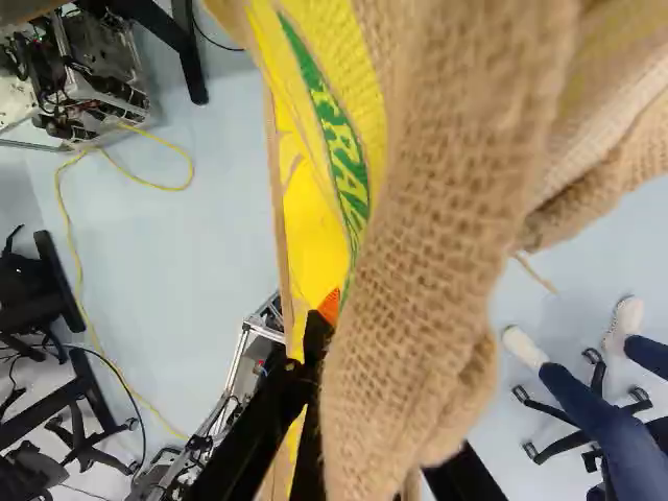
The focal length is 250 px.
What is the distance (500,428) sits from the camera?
1.347 metres

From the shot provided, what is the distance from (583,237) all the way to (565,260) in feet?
0.393

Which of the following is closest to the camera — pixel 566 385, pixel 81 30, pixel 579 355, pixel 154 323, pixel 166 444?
pixel 81 30

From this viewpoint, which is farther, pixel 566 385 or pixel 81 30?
pixel 566 385

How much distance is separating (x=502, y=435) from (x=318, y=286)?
1.728 metres

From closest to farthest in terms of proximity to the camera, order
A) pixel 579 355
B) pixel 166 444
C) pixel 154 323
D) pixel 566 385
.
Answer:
pixel 566 385 < pixel 579 355 < pixel 154 323 < pixel 166 444

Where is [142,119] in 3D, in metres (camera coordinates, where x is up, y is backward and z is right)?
(0.611, -1.053, -0.866)

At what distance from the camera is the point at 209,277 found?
1.284 metres

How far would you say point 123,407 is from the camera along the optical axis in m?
1.529

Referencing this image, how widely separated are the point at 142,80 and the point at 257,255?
0.871 meters

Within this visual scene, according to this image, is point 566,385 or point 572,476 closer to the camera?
point 566,385

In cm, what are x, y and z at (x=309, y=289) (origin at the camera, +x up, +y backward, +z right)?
(-2.7, -23.6, -3.2)

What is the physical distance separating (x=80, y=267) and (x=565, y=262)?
2.459 m

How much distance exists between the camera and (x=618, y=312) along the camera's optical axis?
112.1 centimetres

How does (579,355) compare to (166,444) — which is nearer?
(579,355)

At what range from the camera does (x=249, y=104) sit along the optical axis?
3.577 feet

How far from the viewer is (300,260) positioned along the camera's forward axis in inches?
9.46

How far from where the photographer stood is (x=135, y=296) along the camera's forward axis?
1349mm

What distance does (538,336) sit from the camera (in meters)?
1.201

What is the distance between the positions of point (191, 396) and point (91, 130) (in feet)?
4.783

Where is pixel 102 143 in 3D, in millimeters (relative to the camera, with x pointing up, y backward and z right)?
(572, -1180, -1170)

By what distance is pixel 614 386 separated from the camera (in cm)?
119.5

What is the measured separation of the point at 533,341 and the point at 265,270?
136.7 cm
